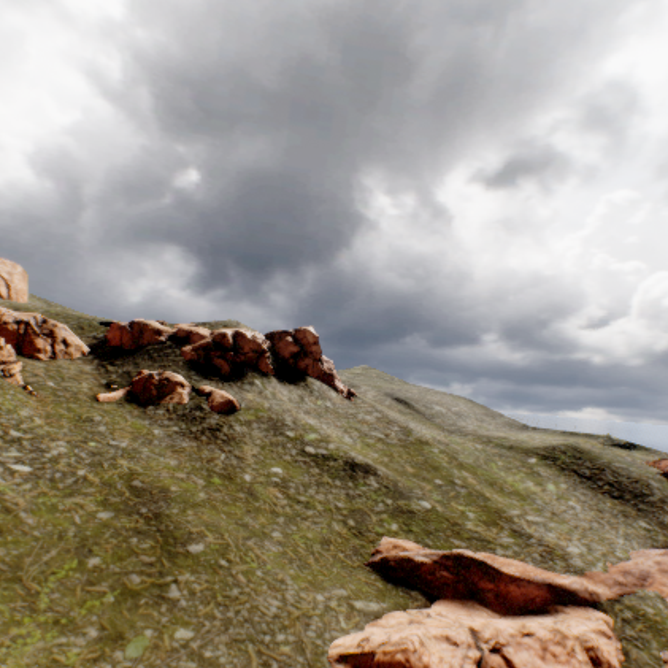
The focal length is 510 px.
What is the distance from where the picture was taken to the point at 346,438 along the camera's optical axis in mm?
58219

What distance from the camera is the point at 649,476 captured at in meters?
65.3

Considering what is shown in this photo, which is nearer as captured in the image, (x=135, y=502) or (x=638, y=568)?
(x=135, y=502)

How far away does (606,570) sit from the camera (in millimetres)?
42949

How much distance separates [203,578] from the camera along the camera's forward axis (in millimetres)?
30333

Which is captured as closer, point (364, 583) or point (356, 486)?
point (364, 583)

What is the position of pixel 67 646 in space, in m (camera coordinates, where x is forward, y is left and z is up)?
(23.66, 13.14, -15.54)

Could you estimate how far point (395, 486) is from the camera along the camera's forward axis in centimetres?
4921

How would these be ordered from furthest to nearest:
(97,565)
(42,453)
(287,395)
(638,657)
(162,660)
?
(287,395)
(42,453)
(638,657)
(97,565)
(162,660)

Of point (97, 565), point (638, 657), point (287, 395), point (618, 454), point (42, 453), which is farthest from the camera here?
point (618, 454)

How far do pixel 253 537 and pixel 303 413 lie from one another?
25.6 metres

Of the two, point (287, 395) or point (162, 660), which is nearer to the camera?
point (162, 660)

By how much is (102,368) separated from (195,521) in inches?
1247

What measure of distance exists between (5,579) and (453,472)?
44149mm

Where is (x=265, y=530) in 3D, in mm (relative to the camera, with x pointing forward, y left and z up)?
(37377, 5205, -15216)

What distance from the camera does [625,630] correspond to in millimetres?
35273

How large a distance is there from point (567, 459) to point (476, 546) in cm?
3084

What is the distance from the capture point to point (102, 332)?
2774 inches

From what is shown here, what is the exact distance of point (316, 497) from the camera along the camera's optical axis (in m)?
44.4

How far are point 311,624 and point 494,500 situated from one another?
29.4 m

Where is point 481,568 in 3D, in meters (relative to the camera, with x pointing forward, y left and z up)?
(36.40, -10.95, -17.71)

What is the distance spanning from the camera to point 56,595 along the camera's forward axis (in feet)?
87.2

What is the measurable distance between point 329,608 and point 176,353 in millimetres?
40660
